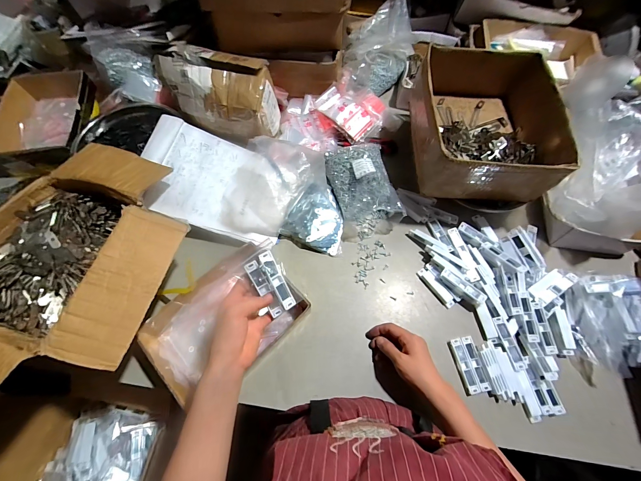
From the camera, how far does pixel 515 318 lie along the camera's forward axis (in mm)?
540

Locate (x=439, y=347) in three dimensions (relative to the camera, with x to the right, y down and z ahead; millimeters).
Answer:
(230, 206, 543)

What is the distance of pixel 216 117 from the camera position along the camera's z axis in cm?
60.8

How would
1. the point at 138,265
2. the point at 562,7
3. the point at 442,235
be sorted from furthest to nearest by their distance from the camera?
the point at 562,7
the point at 442,235
the point at 138,265

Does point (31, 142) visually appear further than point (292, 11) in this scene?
Yes

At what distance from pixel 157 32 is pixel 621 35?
1131 millimetres

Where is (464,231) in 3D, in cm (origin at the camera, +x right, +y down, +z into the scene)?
(31.9, -2.1, 62.1)

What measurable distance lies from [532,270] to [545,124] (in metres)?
0.293

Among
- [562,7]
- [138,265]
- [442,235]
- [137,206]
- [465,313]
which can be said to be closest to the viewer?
[138,265]

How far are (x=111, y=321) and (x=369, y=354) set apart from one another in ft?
1.384

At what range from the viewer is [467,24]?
76.5 cm

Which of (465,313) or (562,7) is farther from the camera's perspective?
(562,7)

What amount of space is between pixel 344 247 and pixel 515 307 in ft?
1.145

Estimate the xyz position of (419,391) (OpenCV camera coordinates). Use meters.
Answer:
(0.156, 0.237, 0.441)

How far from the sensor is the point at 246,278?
0.429 meters

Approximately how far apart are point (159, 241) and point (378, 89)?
0.669m

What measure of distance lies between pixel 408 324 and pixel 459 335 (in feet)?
0.329

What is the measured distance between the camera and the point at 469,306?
560 millimetres

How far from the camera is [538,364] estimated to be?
1.670 ft

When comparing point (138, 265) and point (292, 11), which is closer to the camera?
point (138, 265)

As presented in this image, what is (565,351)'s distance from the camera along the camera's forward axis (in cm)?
52.2

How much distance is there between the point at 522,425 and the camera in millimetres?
534

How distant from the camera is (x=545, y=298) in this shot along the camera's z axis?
54.2 cm
